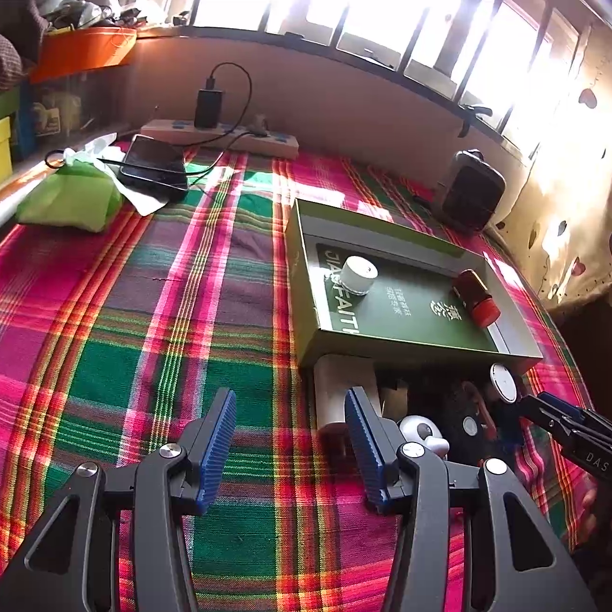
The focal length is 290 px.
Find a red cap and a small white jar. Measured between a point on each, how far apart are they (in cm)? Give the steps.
Red cap: at (487, 314), depth ≈ 23.3 cm
Small white jar: at (360, 274), depth ≈ 21.2 cm
Offset in the image plane ≈ 14.1 cm
Depth offset = 23.3 − 21.2 = 2.1 cm
Distance = √(offset in the image plane² + depth offset²) = √(14.1² + 2.1²) = 14.3 cm
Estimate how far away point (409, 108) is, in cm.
43.5
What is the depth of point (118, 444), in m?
0.114
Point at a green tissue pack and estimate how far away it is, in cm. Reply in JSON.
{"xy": [68, 200], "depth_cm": 16.8}
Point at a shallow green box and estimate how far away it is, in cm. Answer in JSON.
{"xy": [303, 283], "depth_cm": 17.8}
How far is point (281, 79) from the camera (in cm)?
40.7
